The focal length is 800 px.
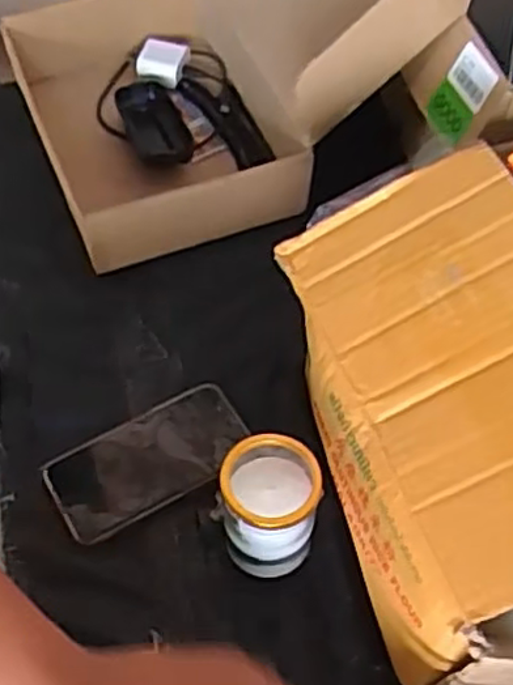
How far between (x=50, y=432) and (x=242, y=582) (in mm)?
200

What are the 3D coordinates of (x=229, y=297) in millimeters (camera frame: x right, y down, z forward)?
(-25, -36, 722)

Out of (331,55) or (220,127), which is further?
(220,127)

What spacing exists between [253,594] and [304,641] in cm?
5.1

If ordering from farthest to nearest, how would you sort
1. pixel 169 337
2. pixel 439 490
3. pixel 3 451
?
pixel 169 337 > pixel 3 451 > pixel 439 490

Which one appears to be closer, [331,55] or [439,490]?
[439,490]

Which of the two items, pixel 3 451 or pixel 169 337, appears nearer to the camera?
pixel 3 451

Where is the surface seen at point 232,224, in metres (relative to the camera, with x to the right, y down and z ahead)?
(-0.023, -0.101, 0.743)

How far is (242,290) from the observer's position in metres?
0.72

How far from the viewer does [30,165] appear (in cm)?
79.3

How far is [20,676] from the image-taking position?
1.096ft

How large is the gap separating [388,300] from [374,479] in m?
0.11

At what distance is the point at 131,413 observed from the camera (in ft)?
2.16

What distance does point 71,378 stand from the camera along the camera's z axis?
2.220ft

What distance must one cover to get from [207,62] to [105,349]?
13.99 inches

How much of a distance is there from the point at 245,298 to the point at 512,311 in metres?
0.29

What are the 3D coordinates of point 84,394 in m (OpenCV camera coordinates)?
(-0.145, 0.045, 0.667)

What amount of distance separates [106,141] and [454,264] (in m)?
0.47

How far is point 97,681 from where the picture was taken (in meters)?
0.34

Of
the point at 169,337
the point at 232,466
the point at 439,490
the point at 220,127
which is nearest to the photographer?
the point at 439,490

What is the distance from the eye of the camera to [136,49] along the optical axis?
0.87m

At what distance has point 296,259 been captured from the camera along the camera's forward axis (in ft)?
1.78

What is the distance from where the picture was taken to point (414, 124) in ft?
2.46
